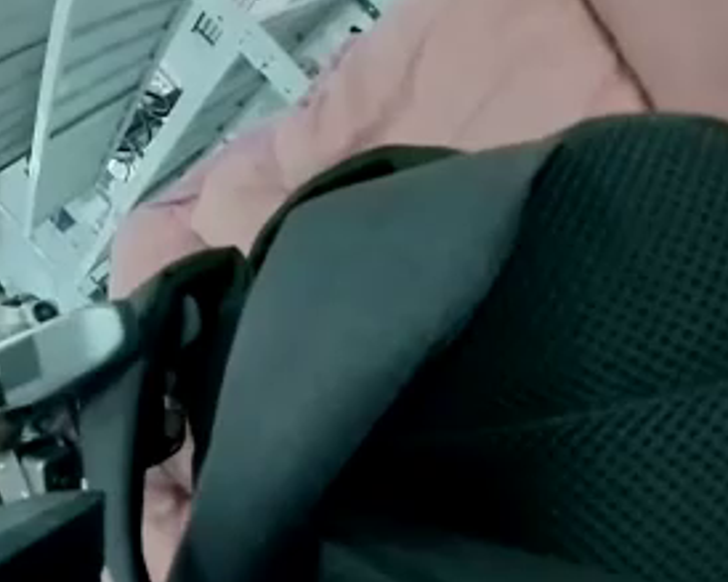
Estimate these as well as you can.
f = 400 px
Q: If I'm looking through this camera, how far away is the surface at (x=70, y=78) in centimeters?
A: 91.3 cm.
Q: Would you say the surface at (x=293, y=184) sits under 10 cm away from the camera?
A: No.
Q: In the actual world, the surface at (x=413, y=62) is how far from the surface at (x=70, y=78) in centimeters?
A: 122.7 cm.
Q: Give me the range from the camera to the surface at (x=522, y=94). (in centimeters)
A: 23.8 cm.
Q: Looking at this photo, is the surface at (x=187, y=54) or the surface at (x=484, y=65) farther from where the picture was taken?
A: The surface at (x=187, y=54).
